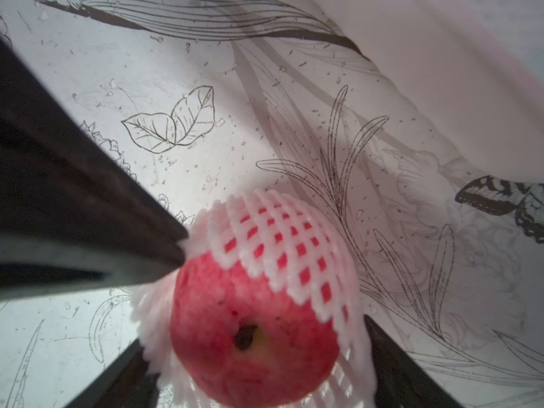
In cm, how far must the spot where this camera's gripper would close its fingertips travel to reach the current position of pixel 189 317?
4.0

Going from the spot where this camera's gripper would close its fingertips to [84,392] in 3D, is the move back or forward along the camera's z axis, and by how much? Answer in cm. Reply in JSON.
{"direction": "back", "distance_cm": 3.9}

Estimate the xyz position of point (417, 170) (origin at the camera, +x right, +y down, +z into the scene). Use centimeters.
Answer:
(8.8, -1.9, 14.4)

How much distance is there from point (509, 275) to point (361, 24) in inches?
6.21

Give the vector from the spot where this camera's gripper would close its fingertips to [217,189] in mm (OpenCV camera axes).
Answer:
(-32, -58, 53)

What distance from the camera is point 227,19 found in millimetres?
148

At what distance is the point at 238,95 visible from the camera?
0.148m

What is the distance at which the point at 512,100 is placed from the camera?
0.286 ft

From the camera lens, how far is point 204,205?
14.9 centimetres

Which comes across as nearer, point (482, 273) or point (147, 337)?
point (147, 337)

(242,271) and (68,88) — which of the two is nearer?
(242,271)

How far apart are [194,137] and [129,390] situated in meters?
0.125

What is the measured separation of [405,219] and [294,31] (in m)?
0.130

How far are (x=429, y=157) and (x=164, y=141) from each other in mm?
168

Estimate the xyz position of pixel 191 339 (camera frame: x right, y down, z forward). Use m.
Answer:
(-0.024, 0.037, 0.067)

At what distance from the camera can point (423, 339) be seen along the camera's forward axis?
0.473ft

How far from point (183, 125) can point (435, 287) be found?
0.602 feet

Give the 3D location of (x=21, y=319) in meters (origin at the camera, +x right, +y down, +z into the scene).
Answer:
(-0.178, 0.077, 0.155)

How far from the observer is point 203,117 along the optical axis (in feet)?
0.489

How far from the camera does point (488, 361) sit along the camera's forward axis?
143 mm

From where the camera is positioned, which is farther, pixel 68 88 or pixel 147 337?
pixel 68 88

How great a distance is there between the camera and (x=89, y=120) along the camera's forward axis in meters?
0.152

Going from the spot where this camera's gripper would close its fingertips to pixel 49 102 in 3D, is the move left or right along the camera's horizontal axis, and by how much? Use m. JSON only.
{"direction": "left", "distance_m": 0.029}

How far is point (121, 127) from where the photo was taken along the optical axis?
151mm
